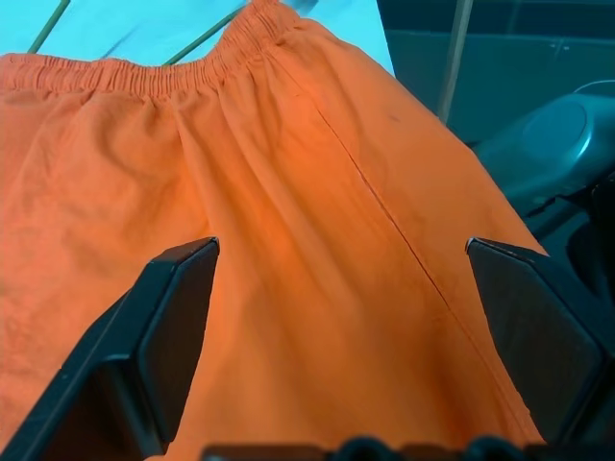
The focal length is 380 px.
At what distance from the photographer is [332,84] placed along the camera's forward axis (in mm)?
195

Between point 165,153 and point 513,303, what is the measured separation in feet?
0.609

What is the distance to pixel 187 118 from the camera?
215mm

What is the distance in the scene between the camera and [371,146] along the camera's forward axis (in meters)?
0.174

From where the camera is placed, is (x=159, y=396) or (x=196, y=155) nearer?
(x=159, y=396)

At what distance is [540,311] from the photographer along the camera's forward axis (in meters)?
0.075

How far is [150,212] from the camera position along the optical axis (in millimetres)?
193

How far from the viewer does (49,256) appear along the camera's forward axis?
0.596 ft

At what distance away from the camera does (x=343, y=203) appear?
0.170 m

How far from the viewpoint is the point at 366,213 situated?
164 mm

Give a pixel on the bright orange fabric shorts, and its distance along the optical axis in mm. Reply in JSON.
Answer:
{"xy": [289, 279], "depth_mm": 163}

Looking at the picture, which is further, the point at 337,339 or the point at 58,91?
the point at 58,91

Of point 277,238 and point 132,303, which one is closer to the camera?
point 132,303

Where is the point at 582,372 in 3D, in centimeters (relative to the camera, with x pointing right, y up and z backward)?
(4.7, -2.4, -6.4)

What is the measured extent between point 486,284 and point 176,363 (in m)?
0.076

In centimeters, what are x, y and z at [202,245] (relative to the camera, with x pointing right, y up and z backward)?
(-2.6, -0.3, -9.4)

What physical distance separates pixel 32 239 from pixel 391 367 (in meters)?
0.182

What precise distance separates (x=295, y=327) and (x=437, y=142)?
0.101 metres
